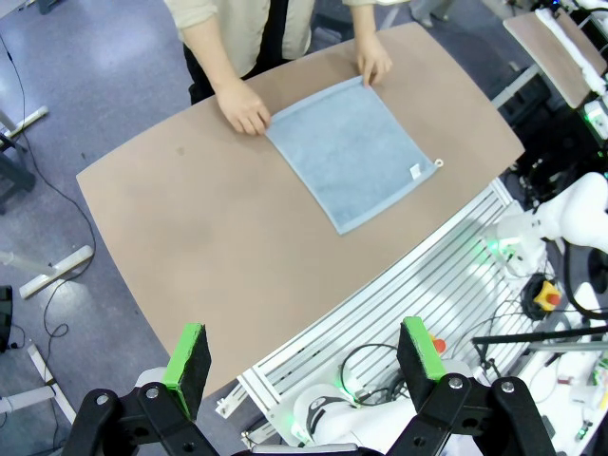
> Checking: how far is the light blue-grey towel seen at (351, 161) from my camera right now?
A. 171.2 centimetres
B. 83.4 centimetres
B. 83.4 centimetres
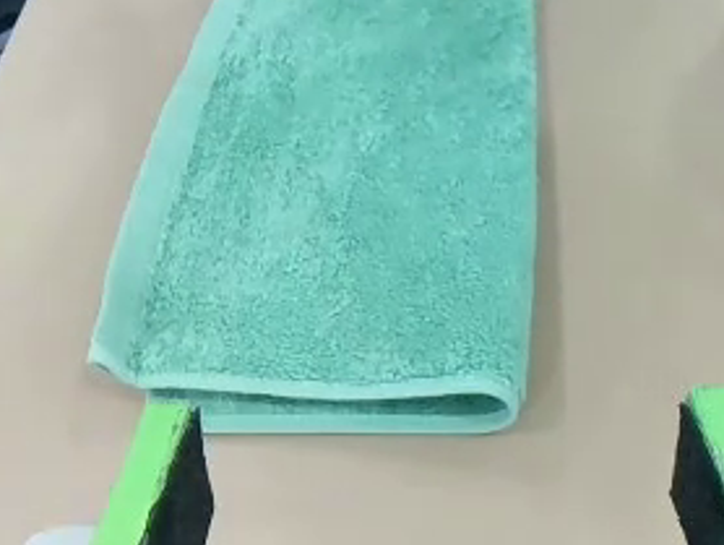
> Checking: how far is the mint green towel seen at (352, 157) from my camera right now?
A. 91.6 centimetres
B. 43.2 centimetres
B. 43.2 centimetres
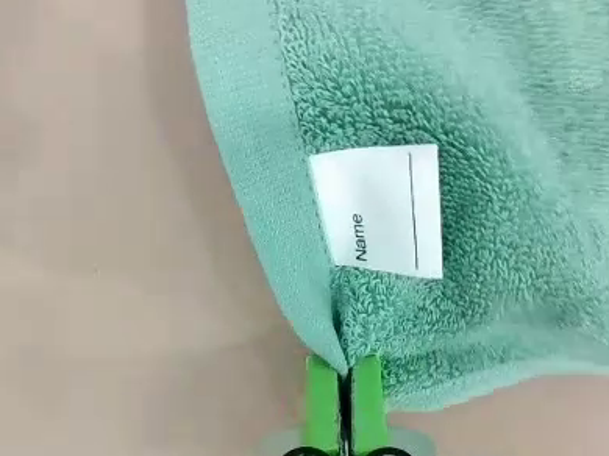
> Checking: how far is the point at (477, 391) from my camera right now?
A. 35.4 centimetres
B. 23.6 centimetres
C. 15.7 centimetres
C. 15.7 centimetres
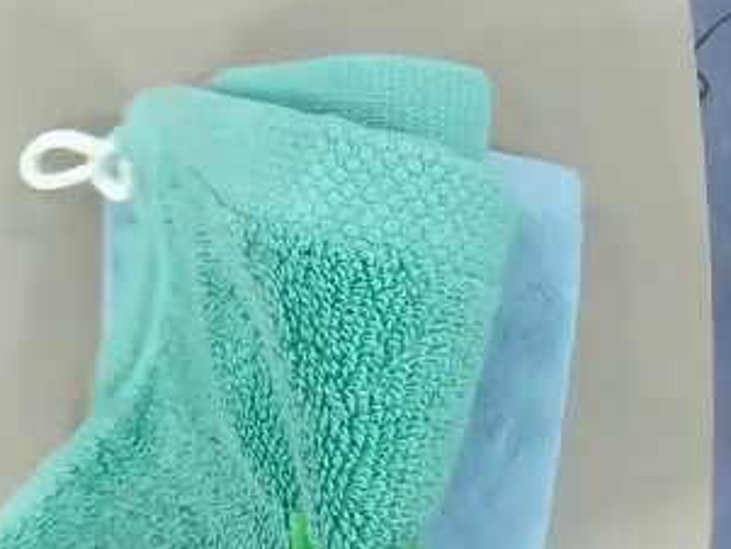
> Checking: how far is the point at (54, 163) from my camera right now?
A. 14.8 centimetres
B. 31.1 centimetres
B. 31.1 centimetres
